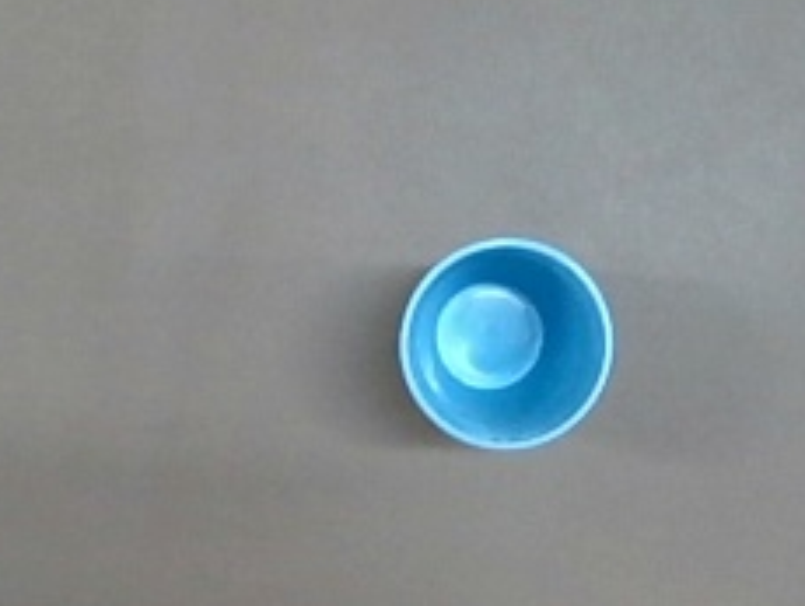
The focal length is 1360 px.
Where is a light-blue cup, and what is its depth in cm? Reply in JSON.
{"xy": [509, 327], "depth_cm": 59.9}
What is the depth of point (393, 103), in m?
0.59
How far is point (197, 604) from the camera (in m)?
0.63
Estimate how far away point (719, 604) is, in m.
0.63
